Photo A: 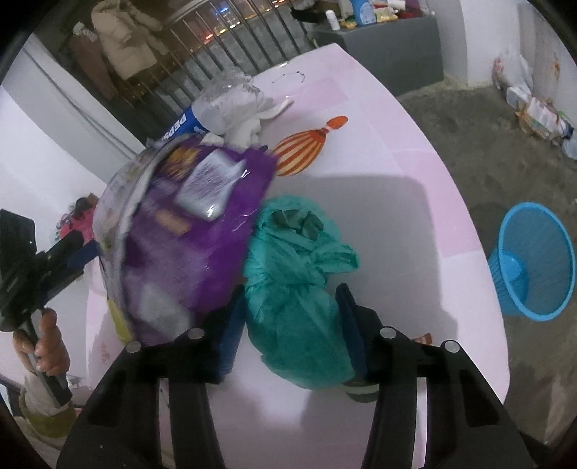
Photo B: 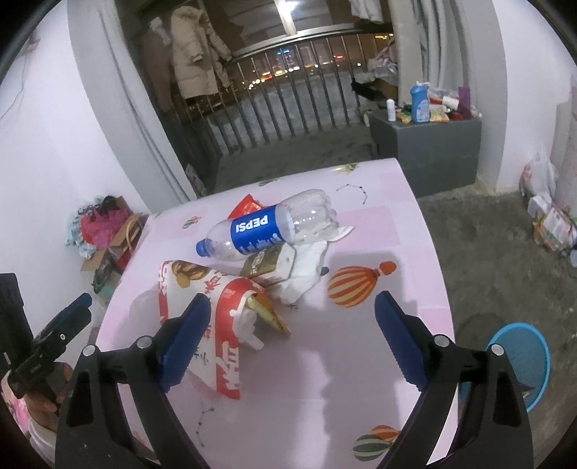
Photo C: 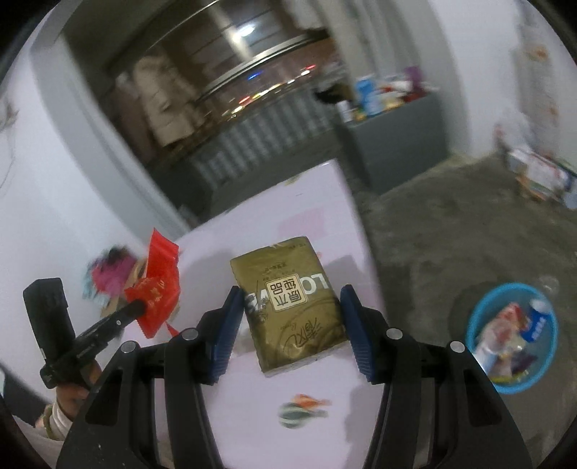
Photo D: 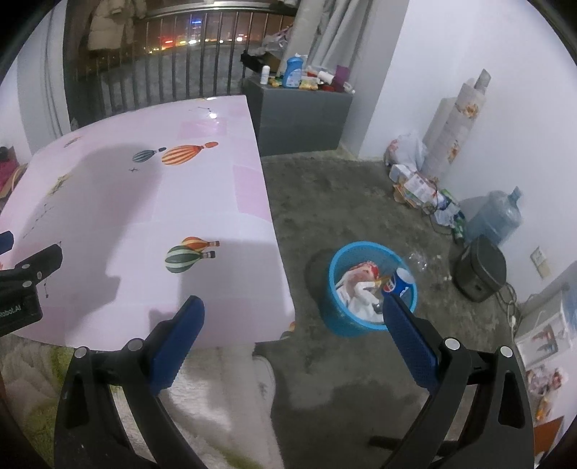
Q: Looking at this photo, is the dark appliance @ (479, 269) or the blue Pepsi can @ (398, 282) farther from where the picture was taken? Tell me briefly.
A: Looks like the dark appliance.
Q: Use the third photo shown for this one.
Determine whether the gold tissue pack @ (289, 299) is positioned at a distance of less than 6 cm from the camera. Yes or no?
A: No.
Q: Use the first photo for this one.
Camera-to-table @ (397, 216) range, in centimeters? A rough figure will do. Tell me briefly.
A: 16 cm or so.
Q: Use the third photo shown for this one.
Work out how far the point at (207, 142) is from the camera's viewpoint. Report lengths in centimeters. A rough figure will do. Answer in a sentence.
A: I'd estimate 223 cm.
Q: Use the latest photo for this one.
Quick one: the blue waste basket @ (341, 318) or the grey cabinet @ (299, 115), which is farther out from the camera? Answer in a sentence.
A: I think the grey cabinet.
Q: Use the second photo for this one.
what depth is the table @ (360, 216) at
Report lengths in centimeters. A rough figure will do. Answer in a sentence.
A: Its depth is about 35 cm.
